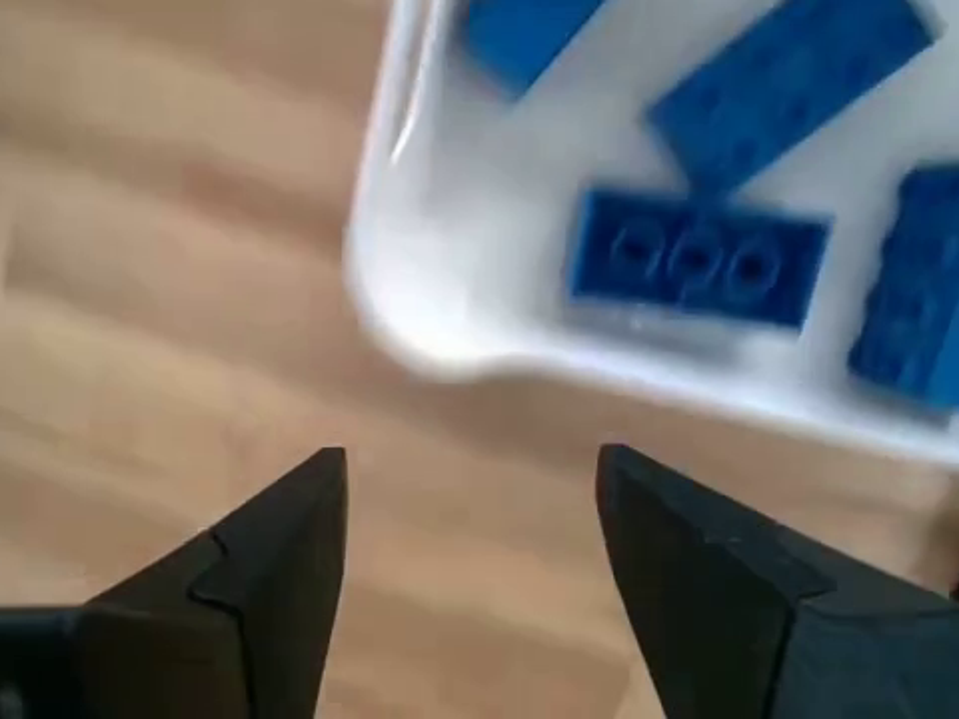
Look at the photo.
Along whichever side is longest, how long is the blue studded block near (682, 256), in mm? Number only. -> 63
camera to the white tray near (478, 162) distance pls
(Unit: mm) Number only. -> 198
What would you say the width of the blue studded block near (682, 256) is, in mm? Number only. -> 28
